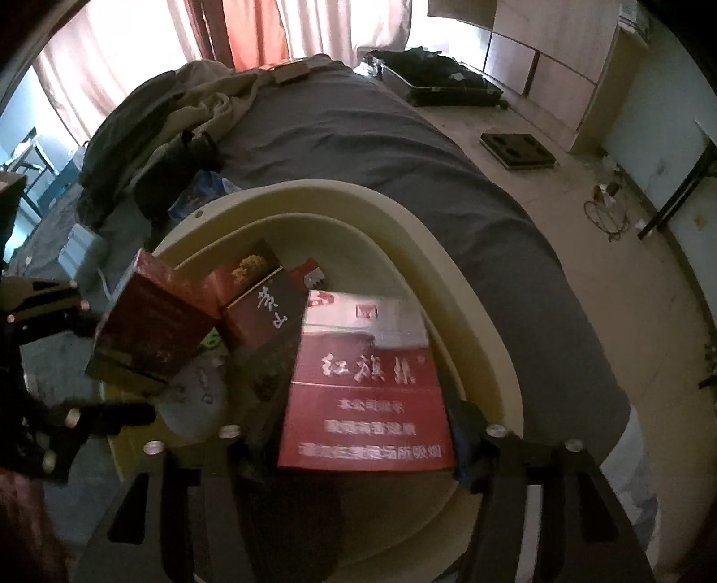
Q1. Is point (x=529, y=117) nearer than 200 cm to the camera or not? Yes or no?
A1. yes

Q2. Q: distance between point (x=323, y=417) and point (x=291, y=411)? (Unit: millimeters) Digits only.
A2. 11

